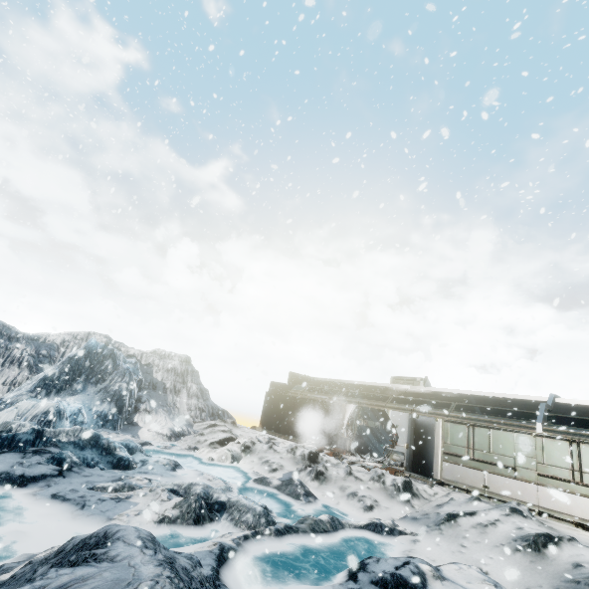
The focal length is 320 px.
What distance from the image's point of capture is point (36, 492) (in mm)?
8153

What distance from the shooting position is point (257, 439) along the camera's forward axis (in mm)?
17938

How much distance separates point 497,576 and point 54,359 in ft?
88.3

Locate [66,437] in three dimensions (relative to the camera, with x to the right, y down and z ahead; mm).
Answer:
(-8013, 5085, 11208)

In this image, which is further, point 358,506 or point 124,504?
point 358,506

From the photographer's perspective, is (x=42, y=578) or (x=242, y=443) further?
(x=242, y=443)

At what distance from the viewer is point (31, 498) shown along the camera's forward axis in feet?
25.9

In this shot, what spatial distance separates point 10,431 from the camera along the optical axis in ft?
35.3

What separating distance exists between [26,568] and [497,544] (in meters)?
10.9

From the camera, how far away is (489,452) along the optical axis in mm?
13157

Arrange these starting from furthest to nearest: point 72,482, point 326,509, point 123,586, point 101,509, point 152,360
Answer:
point 152,360 > point 326,509 > point 72,482 > point 101,509 > point 123,586

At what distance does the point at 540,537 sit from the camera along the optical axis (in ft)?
27.6

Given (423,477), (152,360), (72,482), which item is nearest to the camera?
(72,482)

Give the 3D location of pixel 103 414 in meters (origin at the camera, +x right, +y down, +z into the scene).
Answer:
(-10.89, 6.98, 18.27)

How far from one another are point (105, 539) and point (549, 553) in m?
10.6

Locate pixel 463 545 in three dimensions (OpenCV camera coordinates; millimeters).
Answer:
(4810, 7199, 8750)

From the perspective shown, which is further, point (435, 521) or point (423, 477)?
point (423, 477)

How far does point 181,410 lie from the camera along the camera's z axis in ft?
76.4

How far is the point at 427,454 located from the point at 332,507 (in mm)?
6186

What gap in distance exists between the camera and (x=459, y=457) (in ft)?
45.6

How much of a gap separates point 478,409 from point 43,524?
20559mm

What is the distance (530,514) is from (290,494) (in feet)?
26.5

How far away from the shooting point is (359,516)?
35.4 ft
